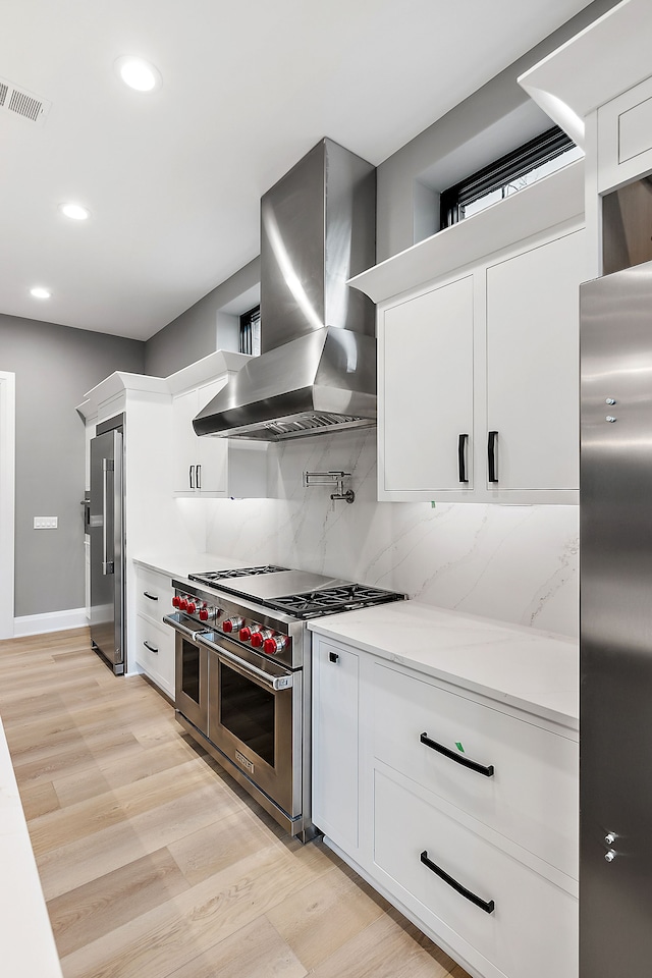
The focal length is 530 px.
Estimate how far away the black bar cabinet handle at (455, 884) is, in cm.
145.6
